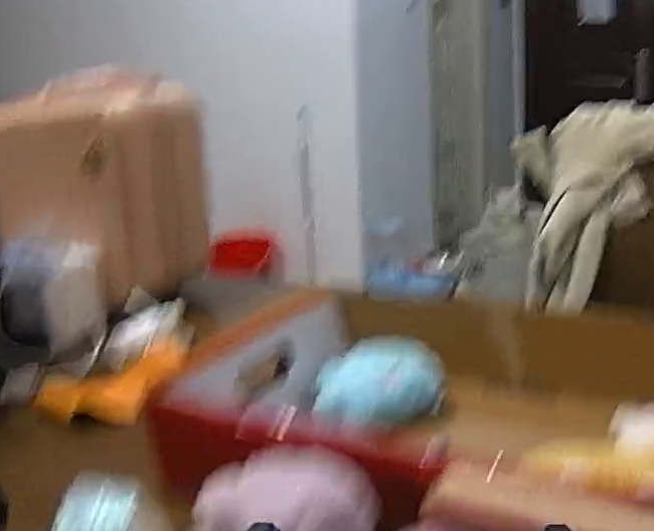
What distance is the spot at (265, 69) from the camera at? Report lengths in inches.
It's roughly 123 in from the lens.
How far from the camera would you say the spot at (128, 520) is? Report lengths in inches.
13 in, roughly.
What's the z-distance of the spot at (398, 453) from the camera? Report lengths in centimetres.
That's 34 cm.
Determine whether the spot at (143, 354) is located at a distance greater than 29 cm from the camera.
yes
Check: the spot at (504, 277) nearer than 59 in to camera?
no
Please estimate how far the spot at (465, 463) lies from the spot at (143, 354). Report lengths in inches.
About 16 in, straight-line.
